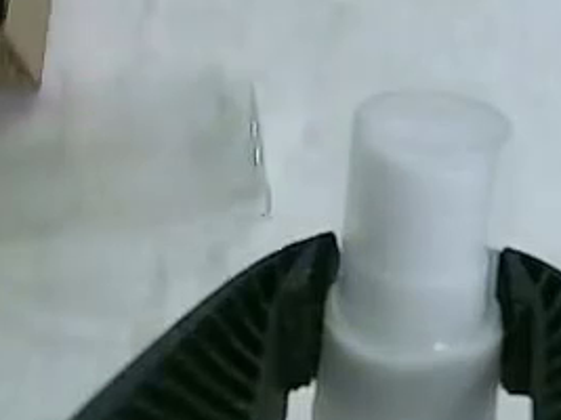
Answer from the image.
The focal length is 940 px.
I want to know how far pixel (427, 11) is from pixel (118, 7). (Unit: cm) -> Somewhere around 10.3cm.
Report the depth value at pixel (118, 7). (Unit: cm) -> Looks like 32.1cm.
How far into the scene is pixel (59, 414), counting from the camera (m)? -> Estimated at 0.300m.
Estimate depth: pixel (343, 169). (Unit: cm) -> Around 31.3cm.
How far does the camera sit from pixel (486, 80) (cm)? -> The camera is 32.0cm from pixel (486, 80).
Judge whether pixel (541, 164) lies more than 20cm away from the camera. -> Yep
